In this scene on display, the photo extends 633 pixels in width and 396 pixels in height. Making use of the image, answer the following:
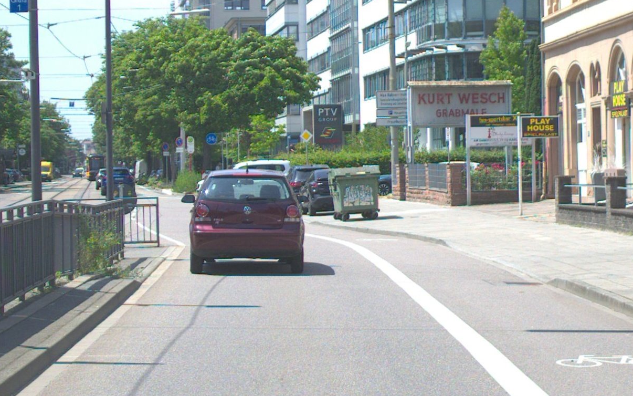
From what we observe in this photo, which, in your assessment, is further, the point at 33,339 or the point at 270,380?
the point at 33,339

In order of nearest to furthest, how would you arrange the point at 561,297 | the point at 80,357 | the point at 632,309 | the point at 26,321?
the point at 80,357 → the point at 26,321 → the point at 632,309 → the point at 561,297

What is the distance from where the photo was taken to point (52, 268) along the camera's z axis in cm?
1844

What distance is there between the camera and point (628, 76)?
158ft

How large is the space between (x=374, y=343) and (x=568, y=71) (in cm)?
4198

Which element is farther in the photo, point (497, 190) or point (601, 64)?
point (497, 190)

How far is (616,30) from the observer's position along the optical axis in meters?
48.7

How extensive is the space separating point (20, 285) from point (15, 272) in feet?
0.58

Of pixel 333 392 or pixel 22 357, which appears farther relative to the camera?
pixel 22 357

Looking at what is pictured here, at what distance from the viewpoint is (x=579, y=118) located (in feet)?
188

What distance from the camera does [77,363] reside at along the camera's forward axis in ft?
45.2

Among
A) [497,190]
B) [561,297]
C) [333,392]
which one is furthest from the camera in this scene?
[497,190]

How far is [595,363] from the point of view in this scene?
1395 centimetres

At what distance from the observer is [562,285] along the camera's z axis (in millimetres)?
23300

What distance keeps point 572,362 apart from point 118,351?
3.68 metres

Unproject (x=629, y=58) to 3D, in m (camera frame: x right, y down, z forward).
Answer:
(8.34, -3.68, 47.87)

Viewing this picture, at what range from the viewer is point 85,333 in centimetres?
1521

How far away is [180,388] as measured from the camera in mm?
12347

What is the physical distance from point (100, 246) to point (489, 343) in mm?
8009

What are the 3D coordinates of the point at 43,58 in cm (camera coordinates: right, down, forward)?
(-297, -151, 1962)

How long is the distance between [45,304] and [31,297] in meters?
0.58

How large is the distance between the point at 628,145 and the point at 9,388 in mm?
38426

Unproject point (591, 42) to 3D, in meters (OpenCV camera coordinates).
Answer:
(8.08, -4.53, 52.67)
